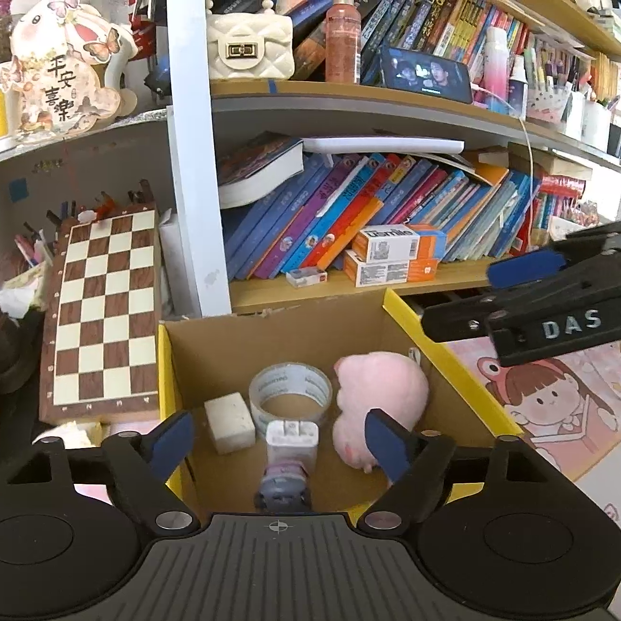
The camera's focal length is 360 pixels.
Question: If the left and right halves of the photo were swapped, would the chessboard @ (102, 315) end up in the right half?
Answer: yes

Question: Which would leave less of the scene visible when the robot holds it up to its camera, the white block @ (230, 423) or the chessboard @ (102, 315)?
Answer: the chessboard

